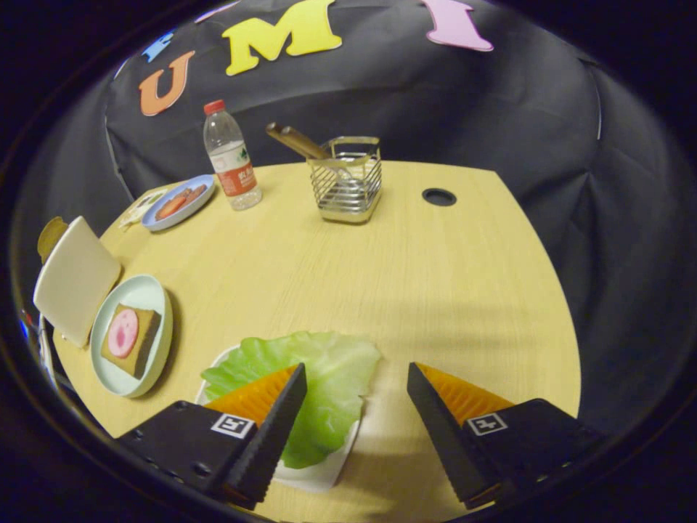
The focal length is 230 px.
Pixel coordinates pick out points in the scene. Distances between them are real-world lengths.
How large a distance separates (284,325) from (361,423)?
12.2 centimetres

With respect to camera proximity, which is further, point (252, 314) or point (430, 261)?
point (430, 261)

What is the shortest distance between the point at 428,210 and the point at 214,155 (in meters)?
0.345

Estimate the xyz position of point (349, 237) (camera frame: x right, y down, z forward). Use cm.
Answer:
(0.1, -3.5, 29.2)

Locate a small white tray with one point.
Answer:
(323, 471)

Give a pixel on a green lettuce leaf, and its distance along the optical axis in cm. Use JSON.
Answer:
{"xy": [316, 378], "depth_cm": 15.4}

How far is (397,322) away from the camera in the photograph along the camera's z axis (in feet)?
0.647

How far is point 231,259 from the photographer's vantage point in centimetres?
28.6

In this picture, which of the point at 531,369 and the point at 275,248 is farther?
the point at 275,248

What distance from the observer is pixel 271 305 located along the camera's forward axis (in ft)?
0.740

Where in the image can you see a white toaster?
(75,279)

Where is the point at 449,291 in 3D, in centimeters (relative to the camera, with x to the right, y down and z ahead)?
(10.0, 3.4, 21.5)

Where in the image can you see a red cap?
[215,107]

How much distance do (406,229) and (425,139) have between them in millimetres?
405

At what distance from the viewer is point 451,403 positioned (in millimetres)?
80

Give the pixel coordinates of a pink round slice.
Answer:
(131, 338)

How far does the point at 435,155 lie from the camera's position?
0.538 metres

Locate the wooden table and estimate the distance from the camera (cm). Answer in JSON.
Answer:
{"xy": [411, 276], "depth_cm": 23.5}

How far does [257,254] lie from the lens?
0.288 metres

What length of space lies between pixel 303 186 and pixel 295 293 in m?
0.268

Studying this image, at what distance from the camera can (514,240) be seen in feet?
0.851

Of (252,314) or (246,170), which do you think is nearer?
(252,314)

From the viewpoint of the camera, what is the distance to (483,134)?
0.444 metres
